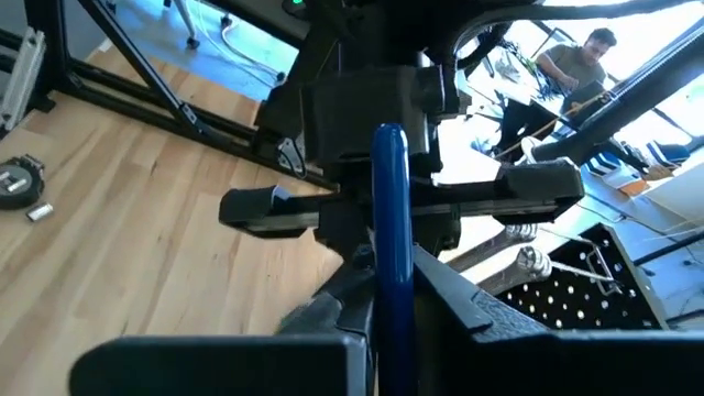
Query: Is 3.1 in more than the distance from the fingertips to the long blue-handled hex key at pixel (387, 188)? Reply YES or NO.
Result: YES
